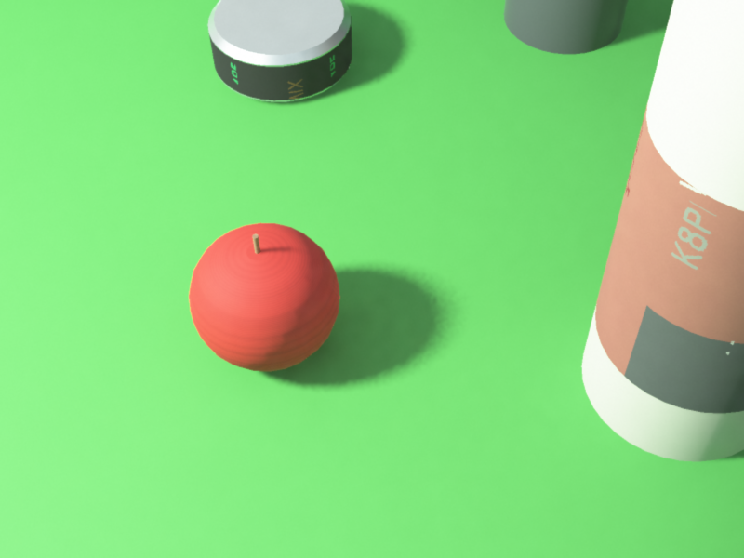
Depth of the can near (281, 46) from the viewer?
[A] 0.965 meters [B] 0.572 meters [C] 0.339 meters

[B] 0.572 meters

Depth of the point at (357, 423) from the viewer?
[A] 0.778 meters [B] 1.333 meters [C] 0.454 meters

[C] 0.454 meters

Depth of the point at (702, 418) from the viewer?
[A] 0.717 meters [B] 2.174 meters [C] 0.412 meters [D] 1.249 meters

[C] 0.412 meters

Depth of the point at (481, 169) from the viewer?
[A] 0.556 meters [B] 0.928 meters

[A] 0.556 meters

